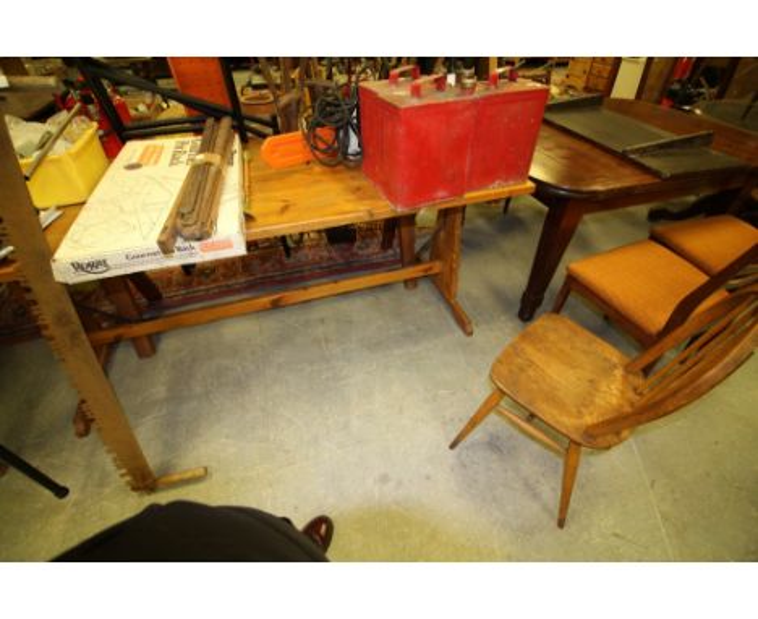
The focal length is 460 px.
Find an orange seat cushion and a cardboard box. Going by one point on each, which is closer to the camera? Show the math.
Orange seat cushion: pixel (642, 282), depth ≈ 154.1 cm
Cardboard box: pixel (144, 214), depth ≈ 113.5 cm
Depths: 113.5 < 154.1
Answer: cardboard box
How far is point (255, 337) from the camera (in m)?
2.000
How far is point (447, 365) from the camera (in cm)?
186.0
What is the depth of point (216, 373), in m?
1.846
